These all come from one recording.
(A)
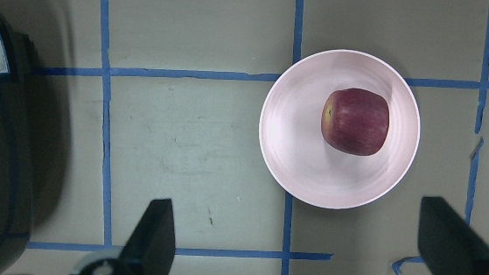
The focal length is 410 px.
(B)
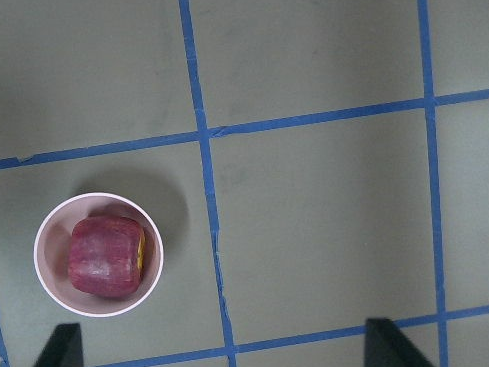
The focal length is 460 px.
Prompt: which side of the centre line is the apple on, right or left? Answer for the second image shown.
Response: left

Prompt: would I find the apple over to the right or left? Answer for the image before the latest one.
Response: right

